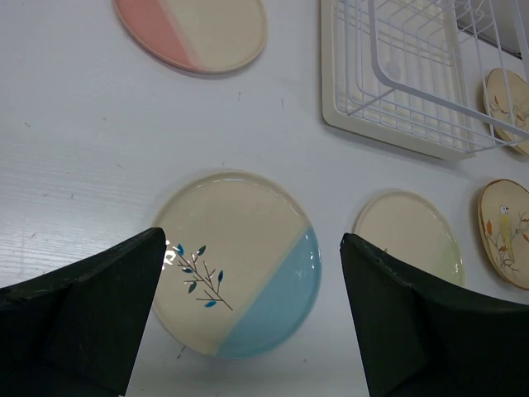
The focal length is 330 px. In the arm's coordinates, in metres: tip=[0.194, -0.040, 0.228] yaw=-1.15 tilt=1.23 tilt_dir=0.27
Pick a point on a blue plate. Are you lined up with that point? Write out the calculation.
Blue plate: at (240, 260)
Spot straight below the gripper: (175, 276)
Error right in the picture ≈ 0.070 m
Error up in the picture ≈ 0.020 m
Picture right, in the arm's axes = (cos(yaw), sin(yaw)) = (cos(-1.15), sin(-1.15)) = (0.408, -0.913)
Picture up, in the arm's axes = (-sin(yaw), cos(yaw)) = (0.913, 0.408)
Move = error right * picture right + error up * picture up = 0.070 * (0.408, -0.913) + 0.020 * (0.913, 0.408) = (0.047, -0.056) m
New position = tip + move = (0.194, -0.040) + (0.047, -0.056) = (0.241, -0.096) m
Distance to move = sqrt(0.047^2 + (-0.056)^2) = 0.073 m
Lined up (within 0.02 m)? 0.073 >= 0.02, so no
